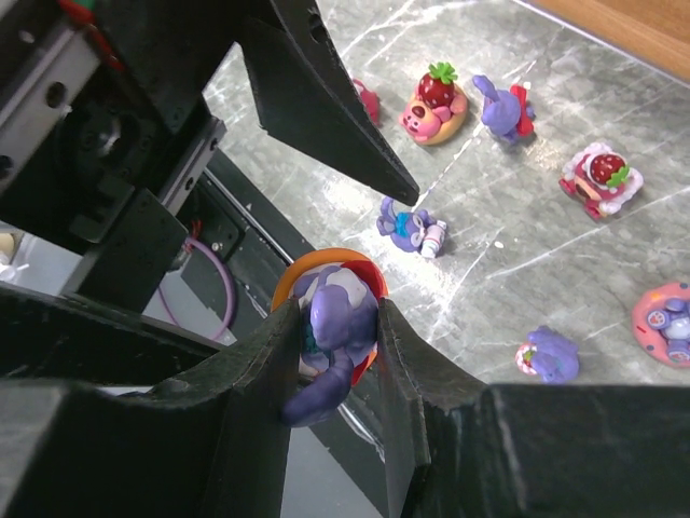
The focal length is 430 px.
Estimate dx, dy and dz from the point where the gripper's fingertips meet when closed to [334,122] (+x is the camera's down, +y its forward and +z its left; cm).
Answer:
(-6.9, 1.1, 0.2)

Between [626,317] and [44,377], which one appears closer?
[44,377]

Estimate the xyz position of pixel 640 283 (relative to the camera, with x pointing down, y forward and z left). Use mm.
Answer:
(21, 336, -231)

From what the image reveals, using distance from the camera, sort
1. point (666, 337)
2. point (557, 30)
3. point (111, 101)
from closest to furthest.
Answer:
point (111, 101) < point (666, 337) < point (557, 30)

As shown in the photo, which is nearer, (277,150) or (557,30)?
(557,30)

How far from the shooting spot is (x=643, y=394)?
35 mm

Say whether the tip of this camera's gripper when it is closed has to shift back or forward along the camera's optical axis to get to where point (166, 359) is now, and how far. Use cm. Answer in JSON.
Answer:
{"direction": "back", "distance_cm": 3.0}

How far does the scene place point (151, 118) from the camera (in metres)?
0.137

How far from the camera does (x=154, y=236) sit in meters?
0.152

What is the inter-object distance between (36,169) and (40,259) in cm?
76.4

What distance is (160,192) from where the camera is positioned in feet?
0.529

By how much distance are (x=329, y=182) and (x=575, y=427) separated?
1.467 ft

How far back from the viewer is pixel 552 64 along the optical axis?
0.364 meters

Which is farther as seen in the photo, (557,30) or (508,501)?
(557,30)

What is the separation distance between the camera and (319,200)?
47.3 cm

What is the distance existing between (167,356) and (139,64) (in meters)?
0.079

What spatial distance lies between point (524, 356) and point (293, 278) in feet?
0.851

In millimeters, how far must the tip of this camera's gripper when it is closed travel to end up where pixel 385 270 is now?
291

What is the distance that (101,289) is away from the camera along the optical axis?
0.443 ft

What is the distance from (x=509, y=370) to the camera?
383 millimetres

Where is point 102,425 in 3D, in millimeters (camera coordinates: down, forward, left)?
(13, 32, 19)

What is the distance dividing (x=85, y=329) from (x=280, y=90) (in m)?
0.104

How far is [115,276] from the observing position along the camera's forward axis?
140 millimetres

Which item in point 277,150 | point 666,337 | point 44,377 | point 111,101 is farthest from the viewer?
point 277,150

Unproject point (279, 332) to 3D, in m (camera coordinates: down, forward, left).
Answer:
(0.020, 0.109, 0.019)

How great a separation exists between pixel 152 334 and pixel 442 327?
12.99 inches

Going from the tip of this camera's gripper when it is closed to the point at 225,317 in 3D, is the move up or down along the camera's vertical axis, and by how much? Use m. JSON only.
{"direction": "down", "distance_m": 0.057}
